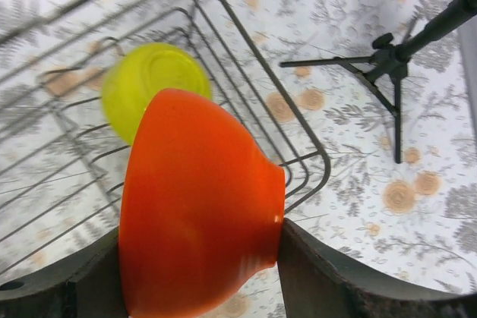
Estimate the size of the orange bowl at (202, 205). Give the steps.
True size ≈ 8.3 cm
Edge pixels: (191, 317), (213, 103)
Apparent size = sqrt((213 - 191)^2 + (317 - 103)^2) = 215 px
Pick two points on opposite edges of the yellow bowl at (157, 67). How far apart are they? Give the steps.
True size ≈ 9.7 cm
Edge pixels: (104, 112), (196, 61)
Apparent size = sqrt((196 - 104)^2 + (112 - 61)^2) = 105 px
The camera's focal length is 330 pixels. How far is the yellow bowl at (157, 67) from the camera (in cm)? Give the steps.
Distance = focal length * true size / apparent size = 330 * 9.7 / 105 = 30.5 cm
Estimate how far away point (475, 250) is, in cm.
40.1
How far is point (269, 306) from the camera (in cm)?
38.0
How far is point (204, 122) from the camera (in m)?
0.123
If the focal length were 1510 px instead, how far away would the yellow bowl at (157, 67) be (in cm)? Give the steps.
Distance = focal length * true size / apparent size = 1510 * 9.7 / 105 = 139.5 cm
